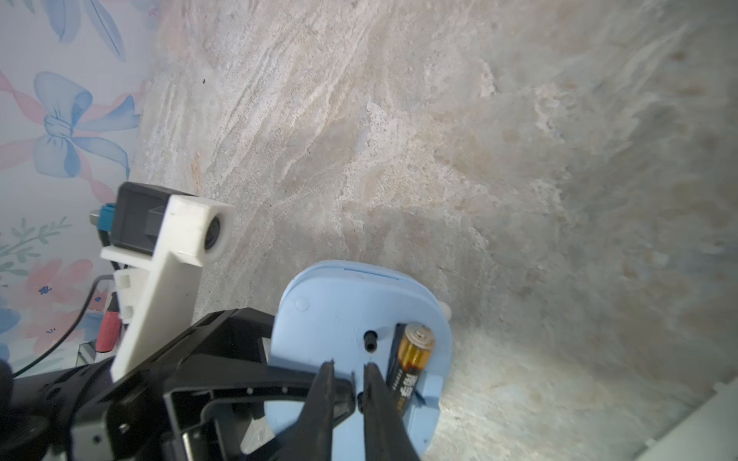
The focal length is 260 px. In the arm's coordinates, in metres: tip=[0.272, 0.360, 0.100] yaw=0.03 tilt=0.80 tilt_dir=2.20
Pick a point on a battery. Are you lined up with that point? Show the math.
Battery: pixel (416, 346)
Going straight down, the gripper lands at: (385, 358)
Gap right in the picture ~ 0.015 m
Gap up in the picture ~ 0.008 m
Picture right, in the arm's axes = (cos(yaw), sin(yaw)) = (cos(0.03), sin(0.03)) = (1.000, 0.030)
Picture up, in the arm's axes = (-sin(yaw), cos(yaw)) = (-0.030, 1.000)
Move = gap right * picture right + gap up * picture up = 0.015 * (1.000, 0.030) + 0.008 * (-0.030, 1.000) = (0.015, 0.008) m
Goal = tip + move = (0.272, 0.360) + (0.015, 0.008) = (0.287, 0.368) m
Distance to move = sqrt(0.015**2 + 0.008**2) = 0.017 m
Lined up (within 0.02 m)? 0.017 < 0.02, so yes
